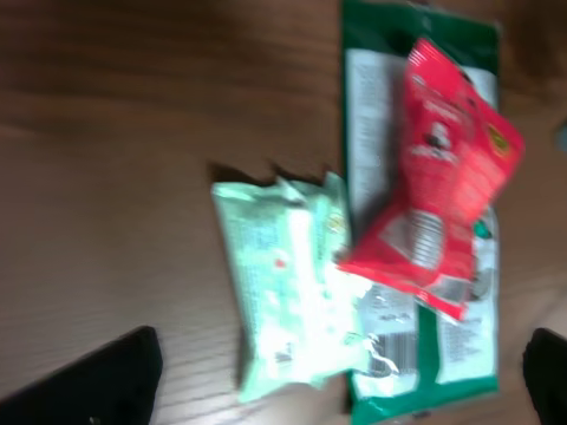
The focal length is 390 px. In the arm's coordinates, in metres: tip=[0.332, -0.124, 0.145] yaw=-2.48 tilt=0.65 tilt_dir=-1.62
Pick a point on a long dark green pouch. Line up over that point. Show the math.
Long dark green pouch: pixel (432, 367)
Going straight down, the gripper lands at: (231, 275)
Gap right in the picture: about 0.147 m
Gap up in the picture: about -0.076 m
Picture right, in the arm's axes = (cos(yaw), sin(yaw)) = (cos(-2.48), sin(-2.48)) = (-0.789, -0.614)
Picture up, in the arm's axes = (-sin(yaw), cos(yaw)) = (0.614, -0.789)
Move = gap right * picture right + gap up * picture up = 0.147 * (-0.789, -0.614) + (-0.076) * (0.614, -0.789) = (-0.163, -0.030) m
New position = tip + move = (0.332, -0.124) + (-0.163, -0.030) = (0.169, -0.154) m
Length of the move = sqrt((-0.163)^2 + (-0.030)^2) = 0.166 m
Already lined up (within 0.02 m)? 0.166 >= 0.02, so no
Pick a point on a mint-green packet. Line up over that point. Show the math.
Mint-green packet: pixel (282, 218)
Going straight down, the gripper lands at: (231, 275)
Gap right in the picture: about 0.027 m
Gap up in the picture: about 0.032 m
Picture right, in the arm's axes = (cos(yaw), sin(yaw)) = (cos(-2.48), sin(-2.48)) = (-0.789, -0.614)
Picture up, in the arm's axes = (-sin(yaw), cos(yaw)) = (0.614, -0.789)
Move = gap right * picture right + gap up * picture up = 0.027 * (-0.789, -0.614) + 0.032 * (0.614, -0.789) = (-0.002, -0.042) m
New position = tip + move = (0.332, -0.124) + (-0.002, -0.042) = (0.330, -0.166) m
Length of the move = sqrt((-0.002)^2 + (-0.042)^2) = 0.042 m
Already lined up (within 0.02 m)? 0.042 >= 0.02, so no
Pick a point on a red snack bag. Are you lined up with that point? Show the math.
Red snack bag: pixel (461, 145)
Going straight down, the gripper lands at: (231, 275)
Gap right in the picture: about 0.126 m
Gap up in the picture: about 0.078 m
Picture right, in the arm's axes = (cos(yaw), sin(yaw)) = (cos(-2.48), sin(-2.48)) = (-0.789, -0.614)
Picture up, in the arm's axes = (-sin(yaw), cos(yaw)) = (0.614, -0.789)
Move = gap right * picture right + gap up * picture up = 0.126 * (-0.789, -0.614) + 0.078 * (0.614, -0.789) = (-0.052, -0.139) m
New position = tip + move = (0.332, -0.124) + (-0.052, -0.139) = (0.280, -0.263) m
Length of the move = sqrt((-0.052)^2 + (-0.139)^2) = 0.148 m
Lined up (within 0.02 m)? 0.148 >= 0.02, so no
